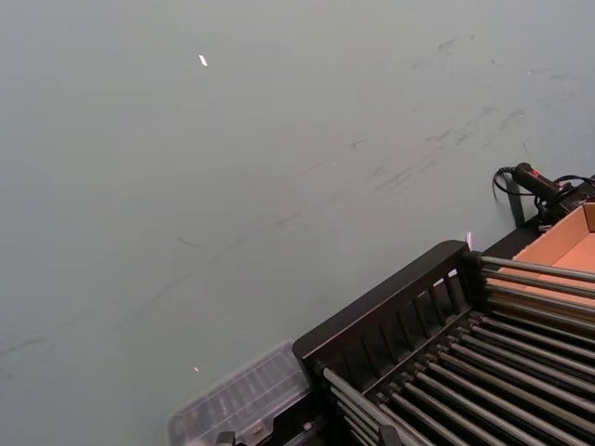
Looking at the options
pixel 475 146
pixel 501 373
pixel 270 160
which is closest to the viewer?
pixel 501 373

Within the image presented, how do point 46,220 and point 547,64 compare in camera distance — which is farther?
point 547,64

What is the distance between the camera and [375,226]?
0.47m

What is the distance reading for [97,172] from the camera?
0.35 m

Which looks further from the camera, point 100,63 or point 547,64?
point 547,64

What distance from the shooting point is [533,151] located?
22.33 inches

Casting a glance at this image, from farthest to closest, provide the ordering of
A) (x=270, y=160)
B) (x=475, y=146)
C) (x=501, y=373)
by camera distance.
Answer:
(x=475, y=146) > (x=270, y=160) > (x=501, y=373)

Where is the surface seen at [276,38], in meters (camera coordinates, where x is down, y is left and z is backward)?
(-0.195, 0.025, -0.387)

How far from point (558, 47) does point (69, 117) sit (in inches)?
26.09

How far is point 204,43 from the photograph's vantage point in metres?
0.36

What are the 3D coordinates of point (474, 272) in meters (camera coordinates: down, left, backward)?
(0.053, -0.187, -0.396)

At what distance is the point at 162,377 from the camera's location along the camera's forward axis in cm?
40.4

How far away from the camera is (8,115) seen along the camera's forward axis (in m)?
0.32

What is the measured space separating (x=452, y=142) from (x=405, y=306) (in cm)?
24.8

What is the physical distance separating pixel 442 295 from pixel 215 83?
33.6 centimetres

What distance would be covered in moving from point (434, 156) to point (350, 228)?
0.16 meters

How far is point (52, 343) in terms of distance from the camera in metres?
0.36

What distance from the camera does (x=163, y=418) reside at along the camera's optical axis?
1.351ft

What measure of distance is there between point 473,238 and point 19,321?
1.853 feet

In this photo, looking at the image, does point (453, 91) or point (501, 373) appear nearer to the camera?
point (501, 373)

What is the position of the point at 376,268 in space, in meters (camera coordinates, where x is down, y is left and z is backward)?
(0.059, -0.100, -0.483)

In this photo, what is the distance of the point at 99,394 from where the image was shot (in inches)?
15.16

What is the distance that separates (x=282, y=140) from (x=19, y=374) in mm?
355
